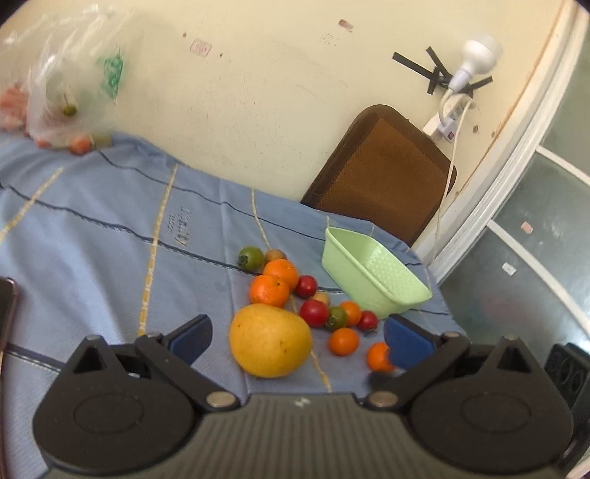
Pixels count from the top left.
the big yellow fruit @ (269, 338) depth value (centimetres): 17
farther from viewpoint the blue cloth @ (76, 255) vs the pale green basket @ (369, 275): pale green basket
